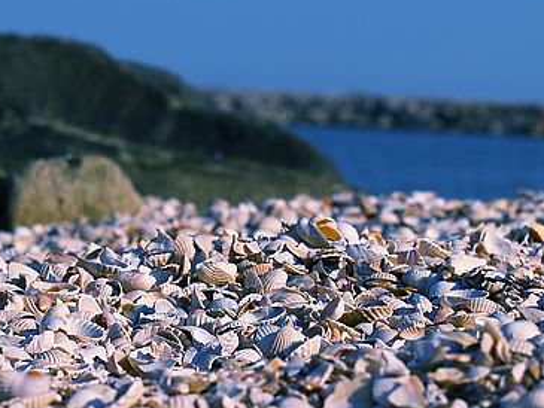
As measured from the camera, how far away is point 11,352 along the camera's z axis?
345 cm

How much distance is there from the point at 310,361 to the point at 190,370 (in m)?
0.32

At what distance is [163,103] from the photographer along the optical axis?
48.7 ft

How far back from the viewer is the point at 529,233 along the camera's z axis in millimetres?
4940

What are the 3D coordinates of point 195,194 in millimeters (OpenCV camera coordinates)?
(-726, -92, 11949)

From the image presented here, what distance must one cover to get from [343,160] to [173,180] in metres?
19.4

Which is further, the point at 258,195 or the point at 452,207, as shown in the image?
the point at 258,195

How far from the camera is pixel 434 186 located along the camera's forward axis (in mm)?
20536

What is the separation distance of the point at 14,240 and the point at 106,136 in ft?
21.8

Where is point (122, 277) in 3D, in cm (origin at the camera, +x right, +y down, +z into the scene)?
(-51, 25, 432)

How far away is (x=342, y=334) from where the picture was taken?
3505mm

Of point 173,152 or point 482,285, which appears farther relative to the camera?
point 173,152

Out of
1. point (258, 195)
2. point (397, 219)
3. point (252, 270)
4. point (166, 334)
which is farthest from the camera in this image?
point (258, 195)

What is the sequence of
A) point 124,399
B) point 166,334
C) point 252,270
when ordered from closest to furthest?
point 124,399 < point 166,334 < point 252,270

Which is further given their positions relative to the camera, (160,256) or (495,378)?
(160,256)

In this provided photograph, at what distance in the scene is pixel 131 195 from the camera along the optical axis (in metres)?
10.0

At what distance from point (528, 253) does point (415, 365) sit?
1587 millimetres

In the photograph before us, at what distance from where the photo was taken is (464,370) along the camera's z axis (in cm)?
297

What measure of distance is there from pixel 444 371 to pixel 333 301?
2.87ft

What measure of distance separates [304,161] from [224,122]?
133 cm

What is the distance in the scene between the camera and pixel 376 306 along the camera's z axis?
148 inches

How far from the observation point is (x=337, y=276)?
14.1 feet

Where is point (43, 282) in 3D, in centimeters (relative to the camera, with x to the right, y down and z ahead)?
(-81, 28, 442)
